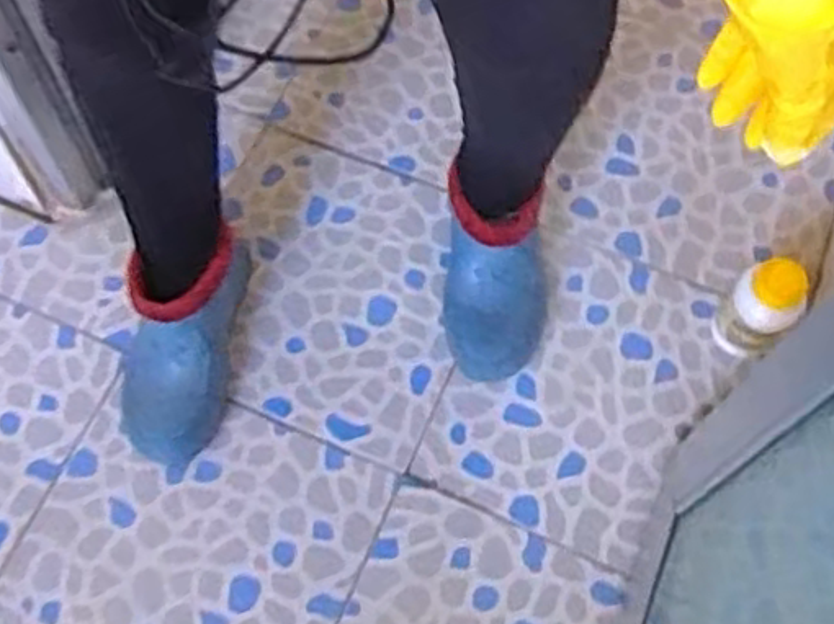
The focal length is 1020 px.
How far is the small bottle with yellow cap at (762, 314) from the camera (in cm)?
94.7
